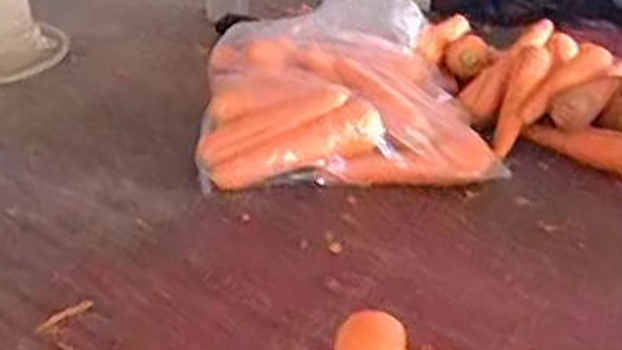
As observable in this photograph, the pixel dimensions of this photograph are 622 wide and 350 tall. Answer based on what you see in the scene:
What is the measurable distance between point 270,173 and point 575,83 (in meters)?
0.400

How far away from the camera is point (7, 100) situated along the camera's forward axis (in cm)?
120.0

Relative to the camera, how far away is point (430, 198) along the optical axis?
1002mm

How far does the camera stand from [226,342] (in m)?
0.760

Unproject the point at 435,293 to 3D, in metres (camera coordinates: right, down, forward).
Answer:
(0.120, 0.114, 0.839)

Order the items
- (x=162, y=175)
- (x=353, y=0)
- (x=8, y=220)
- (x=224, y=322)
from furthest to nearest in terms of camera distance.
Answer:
(x=353, y=0)
(x=162, y=175)
(x=8, y=220)
(x=224, y=322)

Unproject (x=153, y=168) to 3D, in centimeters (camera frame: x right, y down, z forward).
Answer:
(-18.4, -0.7, 104.2)

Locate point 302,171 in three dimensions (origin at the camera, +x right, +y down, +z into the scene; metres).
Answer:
(-0.009, -0.004, 0.988)

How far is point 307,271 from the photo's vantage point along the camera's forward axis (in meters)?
0.857

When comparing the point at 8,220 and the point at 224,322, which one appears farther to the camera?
the point at 8,220

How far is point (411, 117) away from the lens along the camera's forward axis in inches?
39.40

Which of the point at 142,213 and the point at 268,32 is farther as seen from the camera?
the point at 268,32

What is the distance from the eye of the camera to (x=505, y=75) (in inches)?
45.33

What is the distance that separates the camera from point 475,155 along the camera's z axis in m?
1.005

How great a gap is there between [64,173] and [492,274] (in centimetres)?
49.3

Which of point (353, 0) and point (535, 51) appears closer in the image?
point (535, 51)

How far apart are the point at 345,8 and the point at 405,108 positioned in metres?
0.325

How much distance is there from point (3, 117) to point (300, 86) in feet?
1.271

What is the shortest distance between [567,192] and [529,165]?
0.066 m

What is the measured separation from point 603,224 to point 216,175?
1.417 ft

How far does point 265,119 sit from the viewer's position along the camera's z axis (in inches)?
40.00

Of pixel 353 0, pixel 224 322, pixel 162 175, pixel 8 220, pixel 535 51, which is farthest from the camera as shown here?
pixel 353 0

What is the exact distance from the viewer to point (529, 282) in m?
0.860
